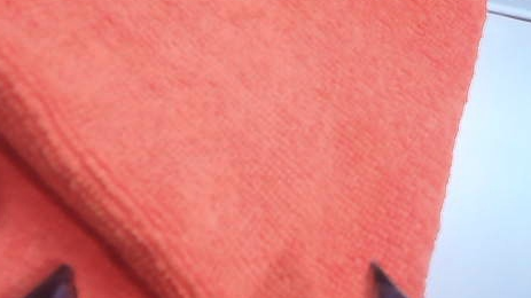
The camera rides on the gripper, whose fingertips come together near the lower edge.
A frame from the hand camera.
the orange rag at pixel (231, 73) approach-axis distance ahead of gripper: 6.4 cm
